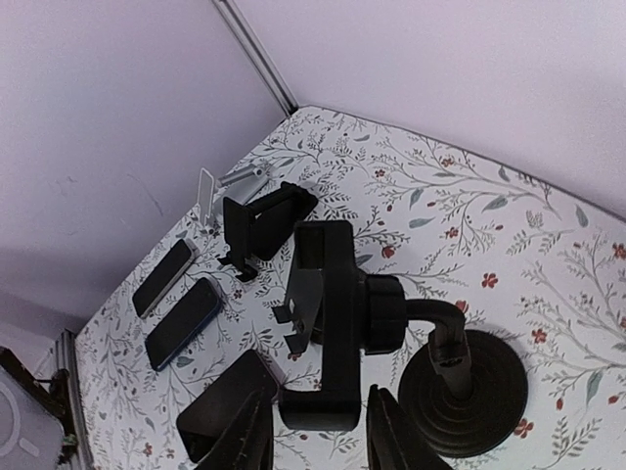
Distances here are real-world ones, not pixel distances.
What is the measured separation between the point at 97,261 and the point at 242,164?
37.5 centimetres

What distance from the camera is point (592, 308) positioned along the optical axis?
222mm

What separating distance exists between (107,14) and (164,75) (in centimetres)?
16.9

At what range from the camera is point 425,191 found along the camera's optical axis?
1.273 feet

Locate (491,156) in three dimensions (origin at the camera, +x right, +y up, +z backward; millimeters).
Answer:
(226, 98, -377)

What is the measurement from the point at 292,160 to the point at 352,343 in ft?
1.608

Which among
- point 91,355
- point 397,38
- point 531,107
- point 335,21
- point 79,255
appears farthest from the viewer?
point 79,255

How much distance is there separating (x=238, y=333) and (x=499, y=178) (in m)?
0.365

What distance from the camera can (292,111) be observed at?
0.713 m

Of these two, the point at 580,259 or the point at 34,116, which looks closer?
the point at 580,259

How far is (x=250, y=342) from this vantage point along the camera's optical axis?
37.3 centimetres

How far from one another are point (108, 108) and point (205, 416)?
532 millimetres

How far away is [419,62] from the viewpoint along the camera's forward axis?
0.350 metres

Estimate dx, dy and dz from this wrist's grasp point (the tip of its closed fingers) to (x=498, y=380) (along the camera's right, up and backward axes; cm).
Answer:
(14.6, -6.6, -12.9)

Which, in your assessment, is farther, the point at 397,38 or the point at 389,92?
the point at 389,92

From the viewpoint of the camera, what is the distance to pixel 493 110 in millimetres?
320

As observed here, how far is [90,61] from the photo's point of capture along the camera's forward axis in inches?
17.35

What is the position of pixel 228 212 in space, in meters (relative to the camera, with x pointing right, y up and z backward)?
(-0.112, 0.026, -0.425)

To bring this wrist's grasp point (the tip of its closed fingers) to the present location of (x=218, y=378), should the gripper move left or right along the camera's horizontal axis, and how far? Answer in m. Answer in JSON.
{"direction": "left", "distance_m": 0.112}

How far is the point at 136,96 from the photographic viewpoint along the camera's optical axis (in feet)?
1.714

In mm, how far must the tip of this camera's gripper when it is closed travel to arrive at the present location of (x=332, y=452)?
222

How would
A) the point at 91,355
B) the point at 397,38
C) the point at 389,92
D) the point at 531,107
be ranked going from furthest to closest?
the point at 91,355
the point at 389,92
the point at 397,38
the point at 531,107

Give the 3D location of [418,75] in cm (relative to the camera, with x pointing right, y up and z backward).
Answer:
(12.9, 19.6, -37.0)

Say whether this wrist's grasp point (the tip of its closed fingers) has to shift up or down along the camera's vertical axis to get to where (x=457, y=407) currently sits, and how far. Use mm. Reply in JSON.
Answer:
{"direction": "down", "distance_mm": 86}

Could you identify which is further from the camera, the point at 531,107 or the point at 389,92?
the point at 389,92

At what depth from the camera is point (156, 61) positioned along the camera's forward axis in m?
0.514

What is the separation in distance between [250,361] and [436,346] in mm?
258
